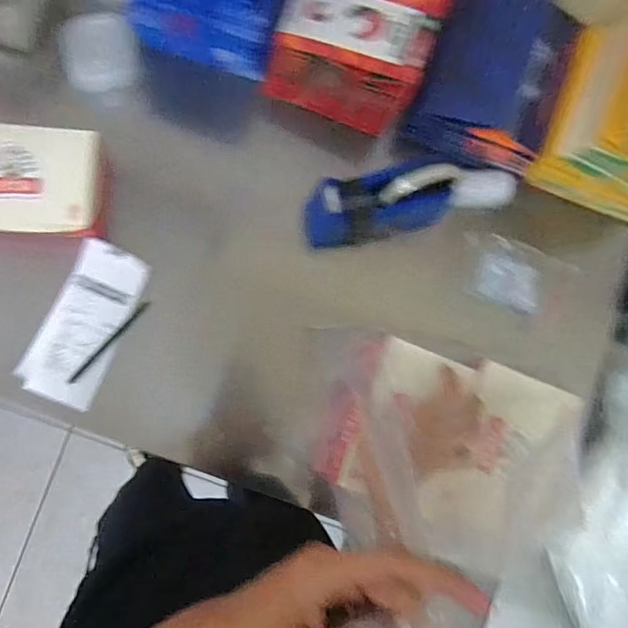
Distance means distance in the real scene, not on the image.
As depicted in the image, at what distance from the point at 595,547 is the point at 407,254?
1.415 ft

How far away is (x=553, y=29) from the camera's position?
0.60 meters

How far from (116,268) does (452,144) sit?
445 millimetres

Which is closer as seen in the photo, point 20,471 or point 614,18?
point 614,18

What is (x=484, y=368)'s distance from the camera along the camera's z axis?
572 millimetres

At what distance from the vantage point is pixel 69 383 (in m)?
0.54

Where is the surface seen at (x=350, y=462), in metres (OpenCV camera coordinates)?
(0.035, 0.164, 0.519)

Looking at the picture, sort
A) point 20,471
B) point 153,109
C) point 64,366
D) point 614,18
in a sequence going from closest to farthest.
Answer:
point 64,366
point 614,18
point 153,109
point 20,471

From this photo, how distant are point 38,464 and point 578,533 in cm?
125.9

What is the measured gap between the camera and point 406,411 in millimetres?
544

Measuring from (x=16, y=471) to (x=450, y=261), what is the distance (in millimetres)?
1252

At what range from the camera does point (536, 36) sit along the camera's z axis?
0.60 meters

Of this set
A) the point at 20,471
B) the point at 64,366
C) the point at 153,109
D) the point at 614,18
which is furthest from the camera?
the point at 20,471

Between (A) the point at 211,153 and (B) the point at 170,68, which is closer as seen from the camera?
(B) the point at 170,68

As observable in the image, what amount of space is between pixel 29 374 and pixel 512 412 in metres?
0.56

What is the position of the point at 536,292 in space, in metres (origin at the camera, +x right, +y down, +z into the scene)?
(0.261, -0.022, 0.629)

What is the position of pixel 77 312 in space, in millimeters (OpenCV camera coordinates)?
(-295, -2, 550)

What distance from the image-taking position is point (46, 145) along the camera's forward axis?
1.617 feet

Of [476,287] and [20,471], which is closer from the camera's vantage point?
[476,287]

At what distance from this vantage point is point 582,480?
2.066 feet

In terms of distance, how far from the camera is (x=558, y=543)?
0.65 m

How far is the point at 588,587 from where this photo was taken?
0.63 metres

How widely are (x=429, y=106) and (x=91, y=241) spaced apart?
17.38 inches
